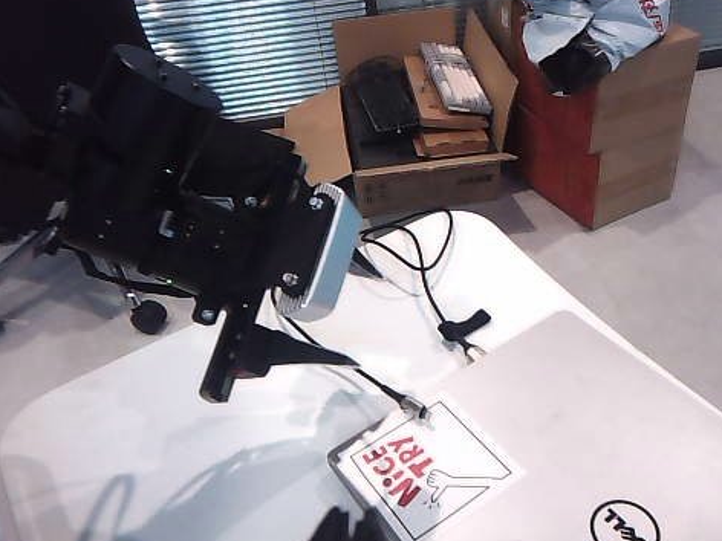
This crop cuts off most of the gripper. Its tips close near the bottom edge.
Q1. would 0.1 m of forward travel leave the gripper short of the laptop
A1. yep

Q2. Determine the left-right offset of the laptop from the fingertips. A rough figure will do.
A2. 0.13 m right

